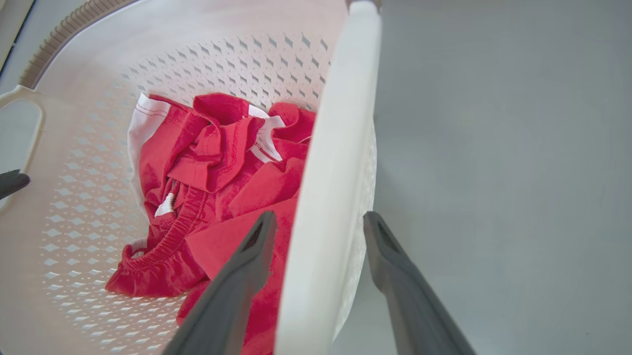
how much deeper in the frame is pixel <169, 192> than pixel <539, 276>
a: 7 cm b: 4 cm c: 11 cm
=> a
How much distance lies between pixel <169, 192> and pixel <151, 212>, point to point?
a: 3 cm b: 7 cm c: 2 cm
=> a
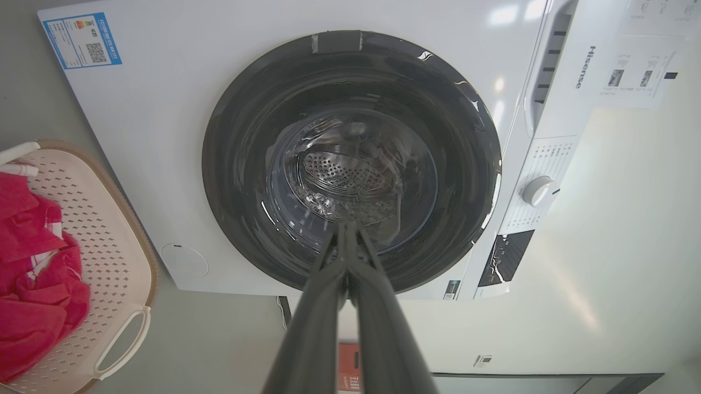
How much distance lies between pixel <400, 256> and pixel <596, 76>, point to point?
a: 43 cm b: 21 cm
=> a
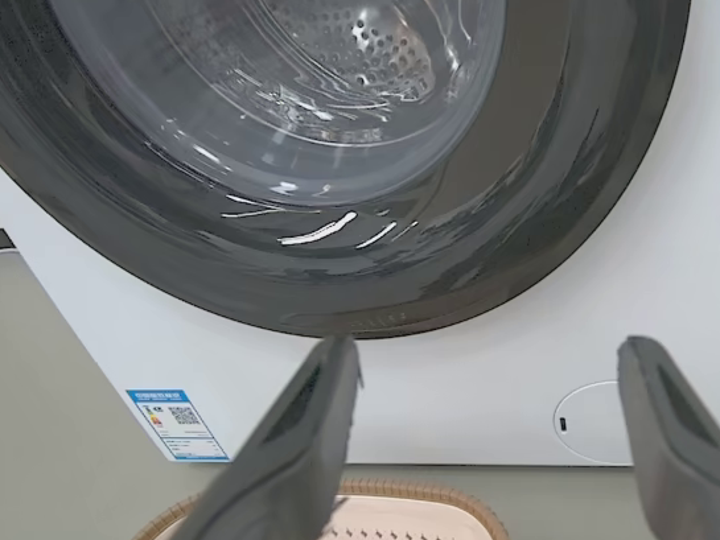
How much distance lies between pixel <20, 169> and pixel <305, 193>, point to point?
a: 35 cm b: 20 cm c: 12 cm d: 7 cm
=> b
